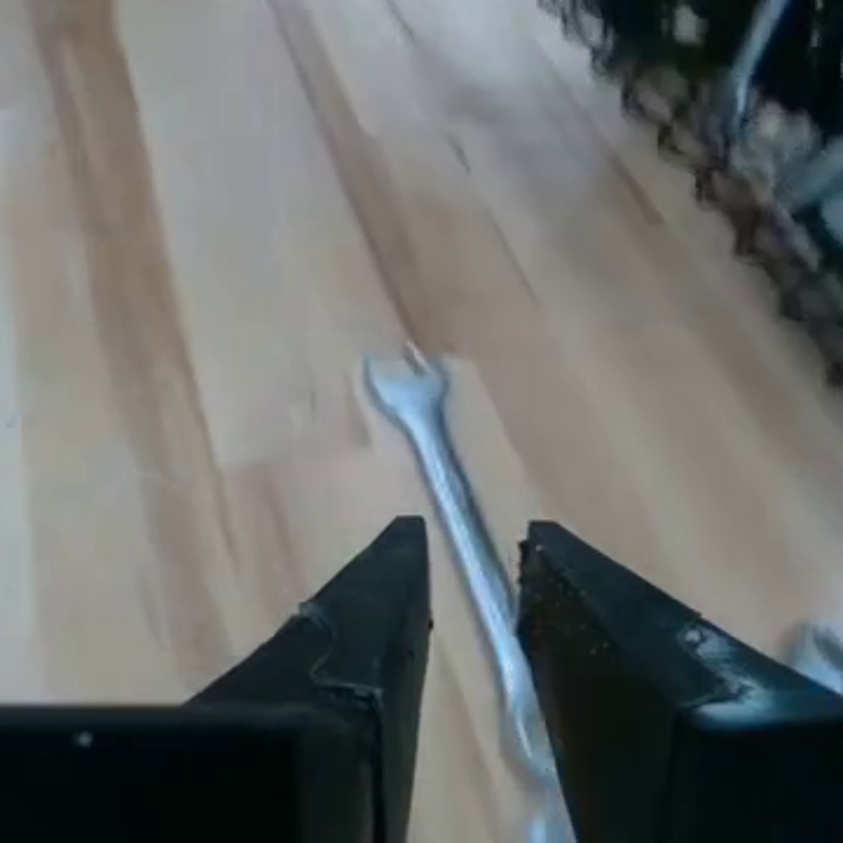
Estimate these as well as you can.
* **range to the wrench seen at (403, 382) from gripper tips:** 5.0in
